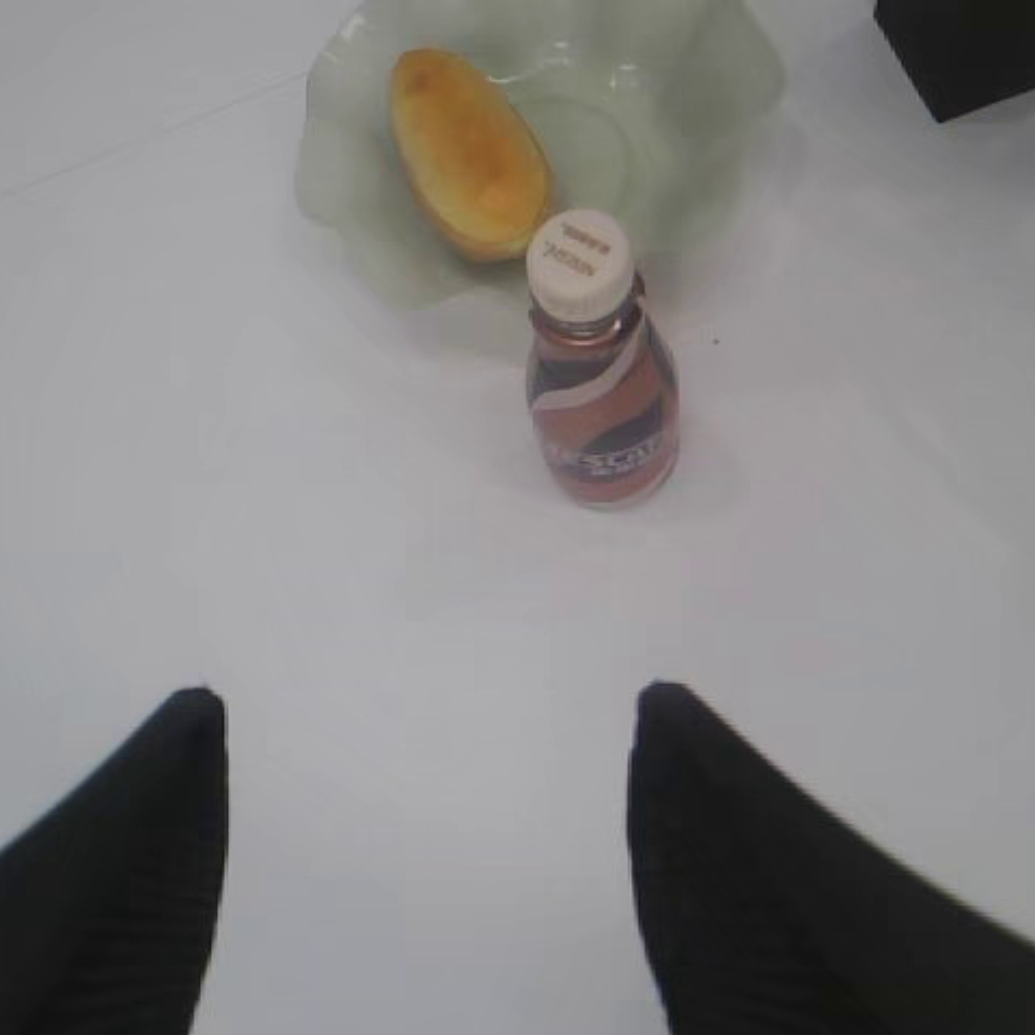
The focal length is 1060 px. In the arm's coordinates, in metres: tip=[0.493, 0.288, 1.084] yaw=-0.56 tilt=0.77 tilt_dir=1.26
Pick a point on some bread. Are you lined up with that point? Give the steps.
Bread: pixel (479, 173)
Going straight down, the gripper lands at: (608, 862)
Gap right in the picture ≈ -0.033 m
Gap up in the picture ≈ 0.281 m
Picture right, in the arm's axes = (cos(yaw), sin(yaw)) = (cos(-0.56), sin(-0.56)) = (0.847, -0.531)
Picture up, in the arm's axes = (-sin(yaw), cos(yaw)) = (0.531, 0.847)
Move = gap right × picture right + gap up × picture up = -0.033 × (0.847, -0.531) + 0.281 × (0.531, 0.847) = (0.121, 0.256) m
New position = tip + move = (0.493, 0.288) + (0.121, 0.256) = (0.614, 0.544) m
Distance to move = √(0.121² + 0.256²) = 0.283 m
Lined up (within 0.02 m)? 0.283 ≥ 0.02, so no
